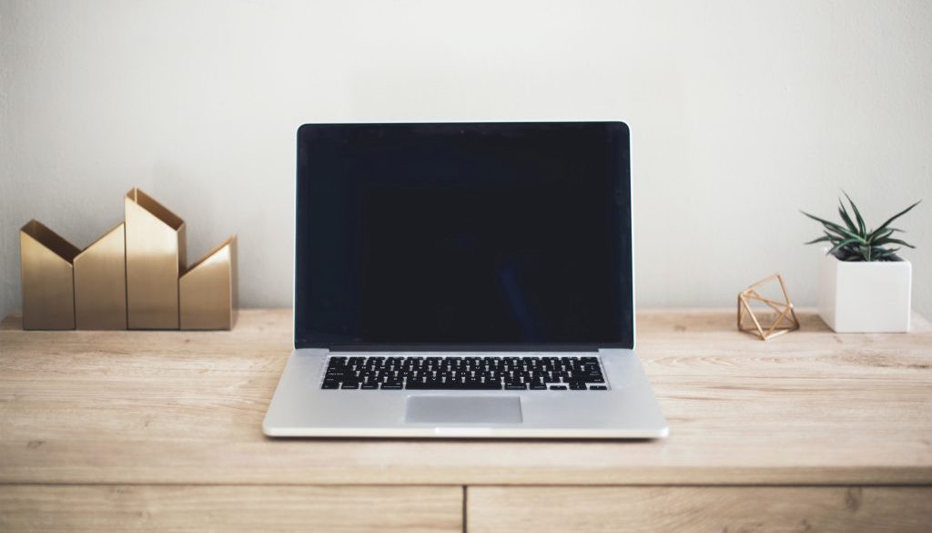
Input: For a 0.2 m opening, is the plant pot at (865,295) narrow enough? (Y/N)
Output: Y
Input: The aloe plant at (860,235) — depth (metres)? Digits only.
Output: 1.3
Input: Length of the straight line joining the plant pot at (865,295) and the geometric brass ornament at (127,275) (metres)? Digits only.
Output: 0.8
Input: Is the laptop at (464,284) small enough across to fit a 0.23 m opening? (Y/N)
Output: N
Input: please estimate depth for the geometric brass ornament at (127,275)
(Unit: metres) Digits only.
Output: 1.4
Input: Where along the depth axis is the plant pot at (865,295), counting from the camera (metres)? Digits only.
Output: 1.3
